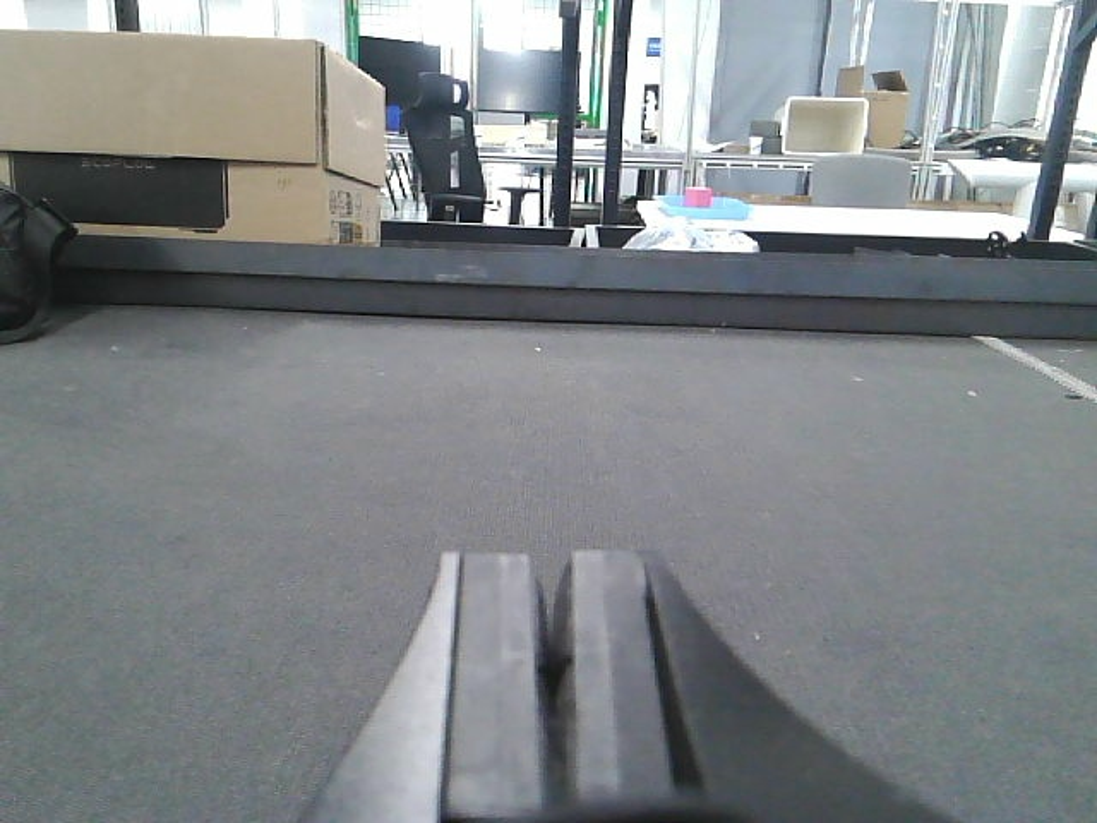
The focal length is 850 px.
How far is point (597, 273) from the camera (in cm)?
93.0
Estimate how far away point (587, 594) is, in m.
0.102
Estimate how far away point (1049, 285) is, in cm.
92.3
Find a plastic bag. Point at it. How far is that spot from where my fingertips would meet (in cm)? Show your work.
Where the fingertips would meet: pixel (546, 594), depth: about 12.0 cm
Plastic bag: pixel (676, 235), depth: about 161.6 cm
Ahead = object depth - fingertip depth = 161.6 - 12.0 = 149.6 cm
Right of the fingertips: about 24.6 cm
Down from the fingertips: about -30.7 cm
Straight-line distance = sqrt(ahead^2 + right^2 + down^2) = sqrt(149.6^2 + 24.6^2 + (-30.7)^2) = 154.7 cm
